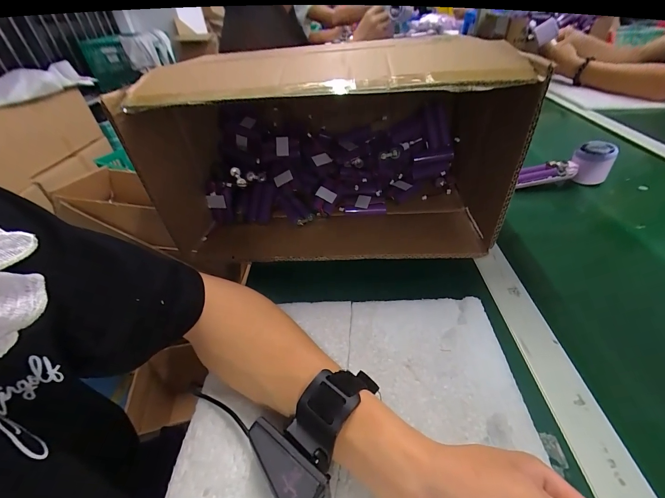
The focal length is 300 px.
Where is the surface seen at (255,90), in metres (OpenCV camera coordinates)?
(-0.074, -0.153, 0.289)

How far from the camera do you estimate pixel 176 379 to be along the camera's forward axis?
98.5cm

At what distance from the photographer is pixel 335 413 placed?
0.20m

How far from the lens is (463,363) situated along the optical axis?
28.0 cm

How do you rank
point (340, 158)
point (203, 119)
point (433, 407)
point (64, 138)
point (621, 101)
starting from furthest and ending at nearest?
1. point (64, 138)
2. point (621, 101)
3. point (340, 158)
4. point (203, 119)
5. point (433, 407)

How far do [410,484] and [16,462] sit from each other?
21.4cm

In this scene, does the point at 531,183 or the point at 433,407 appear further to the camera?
the point at 531,183

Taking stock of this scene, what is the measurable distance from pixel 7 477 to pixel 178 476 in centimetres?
10.5

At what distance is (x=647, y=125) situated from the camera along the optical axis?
784 millimetres

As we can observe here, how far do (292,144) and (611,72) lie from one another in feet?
3.61

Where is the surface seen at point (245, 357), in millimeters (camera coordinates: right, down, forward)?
(-71, 88, 245)

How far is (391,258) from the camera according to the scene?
404mm

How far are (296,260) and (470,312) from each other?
0.22m

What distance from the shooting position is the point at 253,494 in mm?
216

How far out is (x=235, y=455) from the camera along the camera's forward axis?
0.23 meters

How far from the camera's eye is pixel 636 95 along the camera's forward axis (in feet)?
3.24

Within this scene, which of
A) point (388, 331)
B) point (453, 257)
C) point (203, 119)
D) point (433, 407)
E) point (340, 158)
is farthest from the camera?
point (340, 158)

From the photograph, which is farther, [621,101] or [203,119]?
[621,101]

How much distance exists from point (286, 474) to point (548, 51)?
4.661 feet

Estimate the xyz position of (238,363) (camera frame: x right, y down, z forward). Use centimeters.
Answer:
(-7.7, 9.3, 24.5)

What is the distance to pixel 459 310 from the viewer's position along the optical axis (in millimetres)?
324

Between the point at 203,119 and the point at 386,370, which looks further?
the point at 203,119

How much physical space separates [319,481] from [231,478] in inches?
3.10
